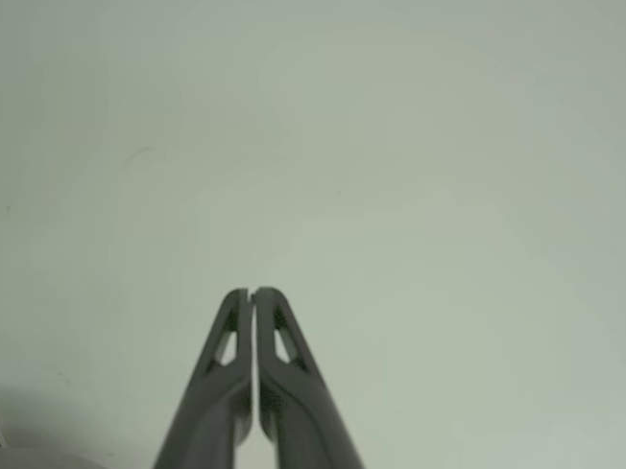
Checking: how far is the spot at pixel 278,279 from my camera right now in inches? 25.1
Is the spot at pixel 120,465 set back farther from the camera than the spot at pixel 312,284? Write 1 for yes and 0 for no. 1
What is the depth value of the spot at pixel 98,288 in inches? 24.2
